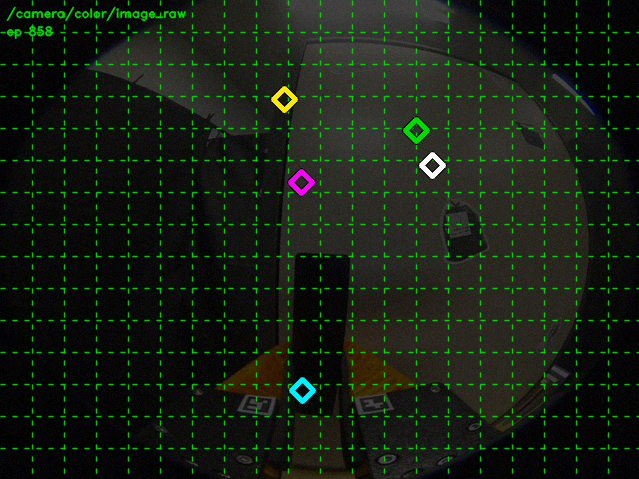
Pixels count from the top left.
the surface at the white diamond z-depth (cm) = 15.8
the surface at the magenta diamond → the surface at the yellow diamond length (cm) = 13.4
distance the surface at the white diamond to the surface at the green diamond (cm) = 4.5
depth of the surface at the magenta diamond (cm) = 17.5
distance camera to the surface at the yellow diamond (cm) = 19.4
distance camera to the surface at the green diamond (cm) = 16.3
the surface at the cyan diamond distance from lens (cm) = 10.8
